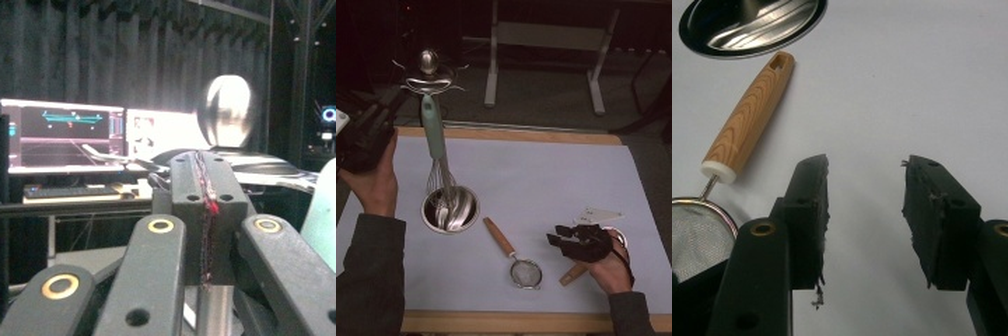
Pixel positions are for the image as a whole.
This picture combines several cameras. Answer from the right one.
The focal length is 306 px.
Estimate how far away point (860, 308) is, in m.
0.148
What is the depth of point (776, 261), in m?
0.062
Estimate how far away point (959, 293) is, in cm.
14.6
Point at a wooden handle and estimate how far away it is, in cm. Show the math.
Location: (751, 119)
Opposite edges: (735, 106), (766, 124)
Span in the image = √((766 − 735)² + (124 − 106)²) = 36 px
Physical span ≈ 2.3 cm
Depth = focal length × physical span ÷ span in the image = 306 × 2.3 ÷ 36 = 19.5 cm
